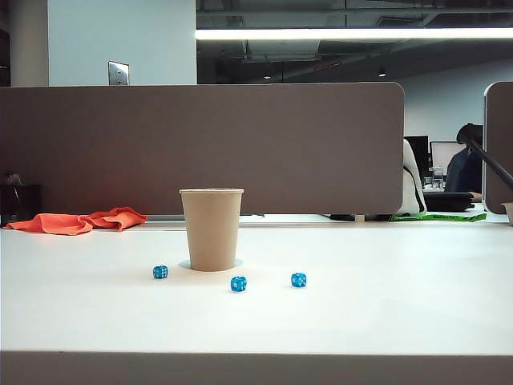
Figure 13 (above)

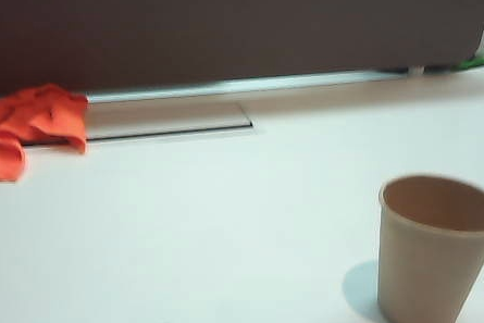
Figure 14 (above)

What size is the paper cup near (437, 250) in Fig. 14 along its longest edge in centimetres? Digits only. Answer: 10.9
